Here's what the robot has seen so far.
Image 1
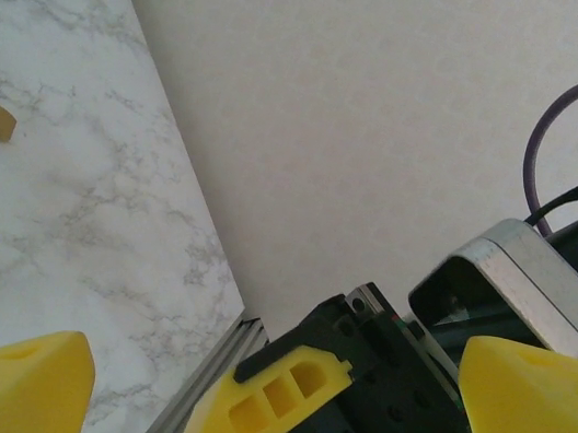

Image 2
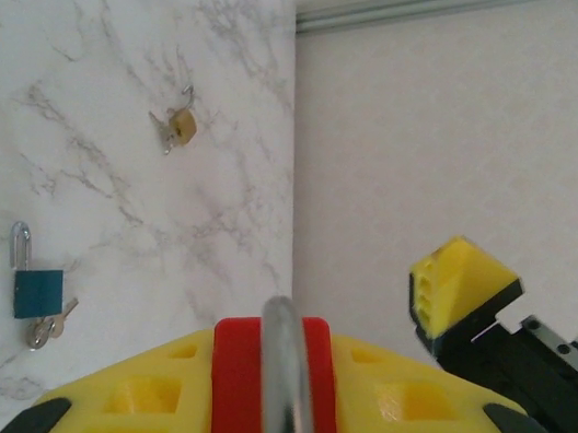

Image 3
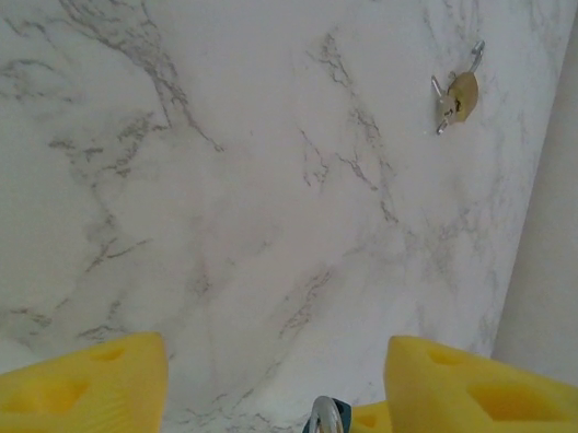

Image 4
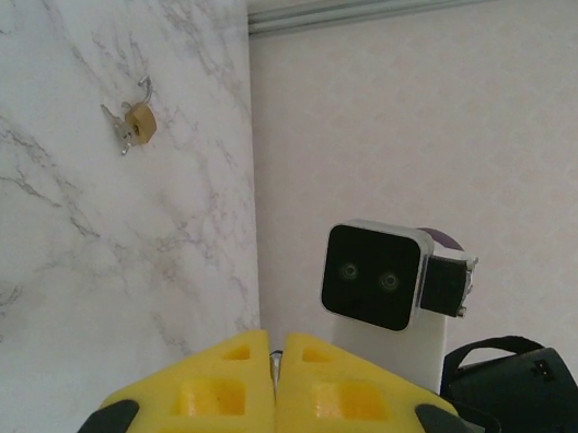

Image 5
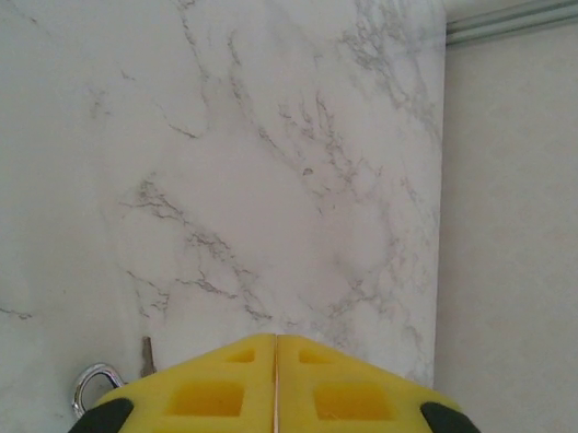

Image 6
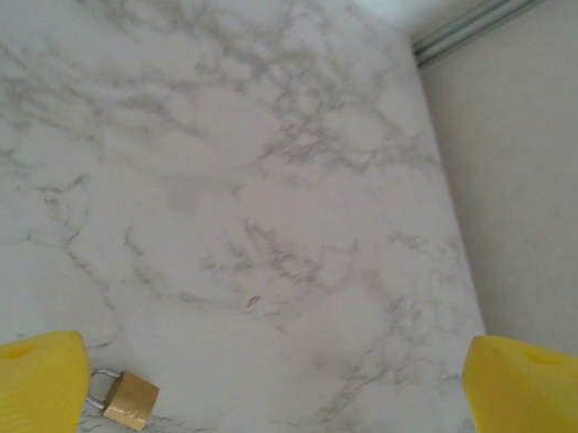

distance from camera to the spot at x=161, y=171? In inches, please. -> Maybe 12 inches.
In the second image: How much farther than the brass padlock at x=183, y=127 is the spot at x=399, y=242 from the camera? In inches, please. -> My estimate is 15 inches.
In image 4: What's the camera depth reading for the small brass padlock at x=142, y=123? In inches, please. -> Its depth is about 12 inches.
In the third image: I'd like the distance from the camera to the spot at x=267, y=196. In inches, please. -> The camera is 6 inches from the spot at x=267, y=196.
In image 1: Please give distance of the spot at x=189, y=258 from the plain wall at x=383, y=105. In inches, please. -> Roughly 16 inches in a straight line.
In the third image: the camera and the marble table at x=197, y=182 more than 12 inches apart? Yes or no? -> No.
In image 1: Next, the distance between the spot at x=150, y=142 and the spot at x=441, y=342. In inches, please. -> Around 21 inches, point to point.
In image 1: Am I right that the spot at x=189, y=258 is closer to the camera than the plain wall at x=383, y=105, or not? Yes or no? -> Yes.
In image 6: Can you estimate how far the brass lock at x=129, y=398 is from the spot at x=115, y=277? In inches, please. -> My estimate is 3 inches.
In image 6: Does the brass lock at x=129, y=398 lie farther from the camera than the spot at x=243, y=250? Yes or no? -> No.
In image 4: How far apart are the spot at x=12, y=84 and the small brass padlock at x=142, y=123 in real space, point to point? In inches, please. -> ~4 inches
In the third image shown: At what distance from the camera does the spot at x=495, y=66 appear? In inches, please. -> 14 inches.
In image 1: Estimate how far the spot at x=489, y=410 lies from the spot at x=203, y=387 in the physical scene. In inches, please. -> My estimate is 19 inches.
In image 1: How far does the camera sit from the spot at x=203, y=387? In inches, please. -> The spot at x=203, y=387 sits about 20 inches away.
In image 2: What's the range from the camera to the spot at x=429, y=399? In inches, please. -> The camera is 3 inches from the spot at x=429, y=399.
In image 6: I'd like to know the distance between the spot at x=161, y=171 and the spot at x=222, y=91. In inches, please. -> roughly 4 inches
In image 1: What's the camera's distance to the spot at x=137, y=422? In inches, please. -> The camera is 15 inches from the spot at x=137, y=422.
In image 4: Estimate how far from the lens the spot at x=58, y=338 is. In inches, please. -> 9 inches, roughly.
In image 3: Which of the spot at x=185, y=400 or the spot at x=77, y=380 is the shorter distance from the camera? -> The spot at x=77, y=380.
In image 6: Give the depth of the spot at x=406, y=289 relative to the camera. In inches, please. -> The depth is 19 inches.
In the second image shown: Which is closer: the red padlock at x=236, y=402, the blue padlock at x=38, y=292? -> Pretty sure it's the red padlock.
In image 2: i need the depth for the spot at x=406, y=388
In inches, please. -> The camera is 3 inches from the spot at x=406, y=388.
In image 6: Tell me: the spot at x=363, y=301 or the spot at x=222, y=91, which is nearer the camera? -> The spot at x=222, y=91 is closer.
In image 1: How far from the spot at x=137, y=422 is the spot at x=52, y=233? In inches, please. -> It's about 7 inches.
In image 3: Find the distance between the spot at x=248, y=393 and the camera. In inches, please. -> That's 7 inches.
